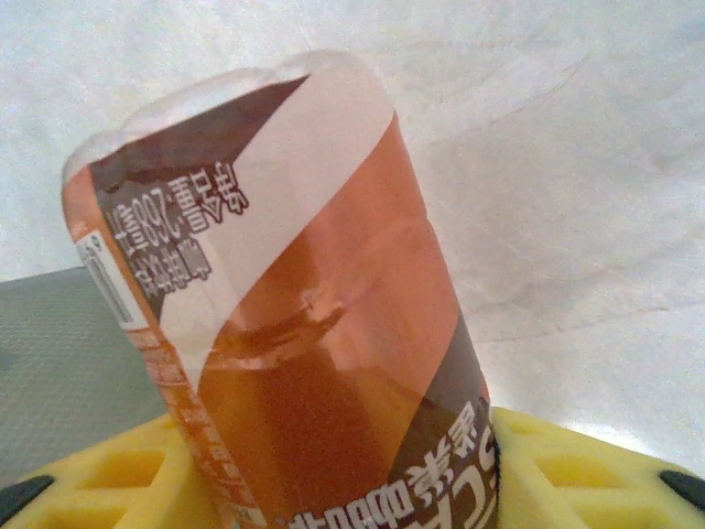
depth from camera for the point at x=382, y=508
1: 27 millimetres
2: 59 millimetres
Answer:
2
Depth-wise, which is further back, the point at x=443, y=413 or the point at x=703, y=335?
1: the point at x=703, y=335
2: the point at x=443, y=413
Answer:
1
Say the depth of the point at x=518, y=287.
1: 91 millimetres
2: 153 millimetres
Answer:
2
